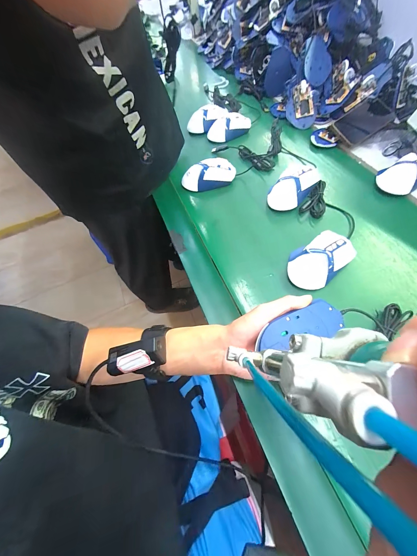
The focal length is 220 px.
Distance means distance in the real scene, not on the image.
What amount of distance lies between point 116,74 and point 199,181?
22.4 cm

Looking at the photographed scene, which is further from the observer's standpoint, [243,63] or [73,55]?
[243,63]

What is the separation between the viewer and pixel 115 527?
0.952 feet

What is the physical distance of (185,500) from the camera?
1.241 feet

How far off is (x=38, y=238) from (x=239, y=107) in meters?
1.86

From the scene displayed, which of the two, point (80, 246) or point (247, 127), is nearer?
point (247, 127)

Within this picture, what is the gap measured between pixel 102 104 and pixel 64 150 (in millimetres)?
115

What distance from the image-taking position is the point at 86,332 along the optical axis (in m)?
0.34

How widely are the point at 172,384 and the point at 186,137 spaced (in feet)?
2.16

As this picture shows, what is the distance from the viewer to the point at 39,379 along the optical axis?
24.9 cm

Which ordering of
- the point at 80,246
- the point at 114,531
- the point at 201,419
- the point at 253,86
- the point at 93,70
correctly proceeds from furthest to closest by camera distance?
the point at 80,246 → the point at 253,86 → the point at 201,419 → the point at 93,70 → the point at 114,531

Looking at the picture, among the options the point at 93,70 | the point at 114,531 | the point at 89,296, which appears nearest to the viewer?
the point at 114,531

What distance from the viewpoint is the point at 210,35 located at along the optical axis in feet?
3.29

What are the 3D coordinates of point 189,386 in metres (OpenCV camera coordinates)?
(-0.038, 0.221, 0.467)

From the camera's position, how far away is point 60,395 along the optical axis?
0.917 ft

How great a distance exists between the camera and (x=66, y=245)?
65.27 inches

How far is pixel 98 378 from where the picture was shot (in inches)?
12.57

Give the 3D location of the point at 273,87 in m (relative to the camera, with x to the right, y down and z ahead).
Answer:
(0.219, -0.639, 0.704)

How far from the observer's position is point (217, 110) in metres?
0.61

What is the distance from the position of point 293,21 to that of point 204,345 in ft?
3.24

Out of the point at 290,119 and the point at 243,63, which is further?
the point at 243,63

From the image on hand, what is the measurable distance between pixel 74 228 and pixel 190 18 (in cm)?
150.1

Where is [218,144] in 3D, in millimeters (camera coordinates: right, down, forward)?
(27, -369, 592)
